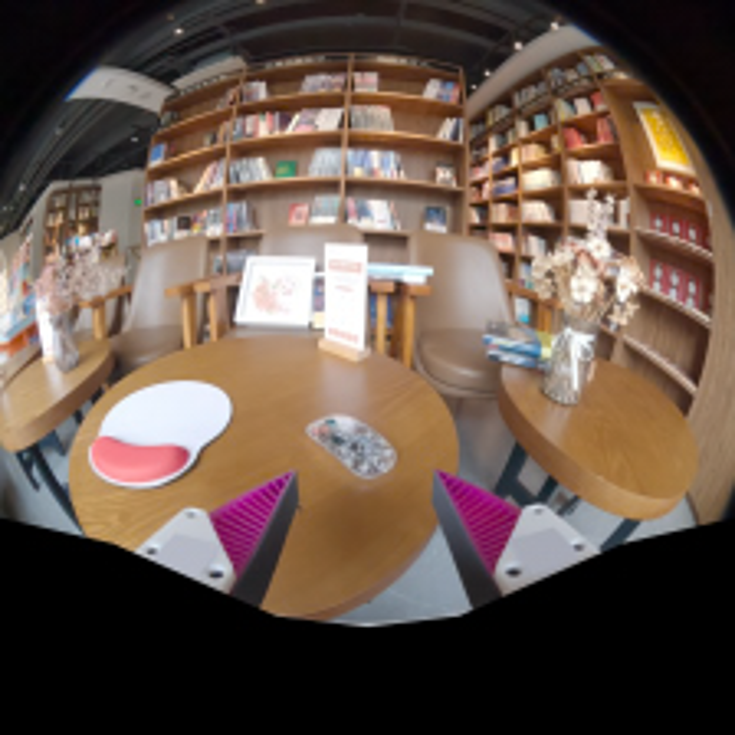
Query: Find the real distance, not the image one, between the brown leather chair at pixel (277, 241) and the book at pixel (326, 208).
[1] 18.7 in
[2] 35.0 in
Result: [2] 35.0 in
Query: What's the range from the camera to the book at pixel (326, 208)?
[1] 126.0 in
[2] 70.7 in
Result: [2] 70.7 in
